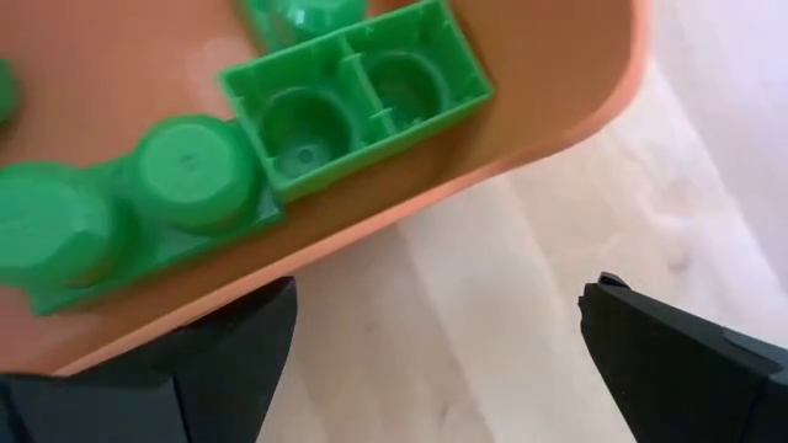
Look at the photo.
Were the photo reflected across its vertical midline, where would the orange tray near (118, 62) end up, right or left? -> right
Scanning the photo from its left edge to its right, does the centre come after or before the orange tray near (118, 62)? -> after
